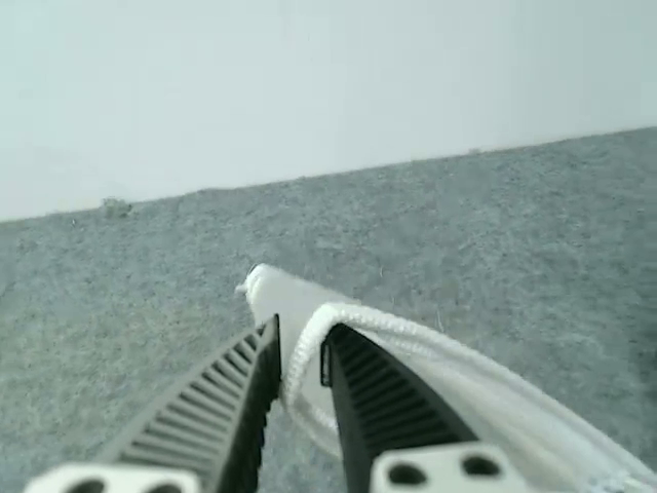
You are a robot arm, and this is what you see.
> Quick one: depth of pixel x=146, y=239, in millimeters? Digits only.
407
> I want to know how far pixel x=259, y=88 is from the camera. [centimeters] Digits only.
44.9
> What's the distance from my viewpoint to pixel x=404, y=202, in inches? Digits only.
15.6
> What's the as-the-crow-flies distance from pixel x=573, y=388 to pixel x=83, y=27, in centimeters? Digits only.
46.9
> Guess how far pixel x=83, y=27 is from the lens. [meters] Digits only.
0.407
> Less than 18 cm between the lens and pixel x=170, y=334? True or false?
False.
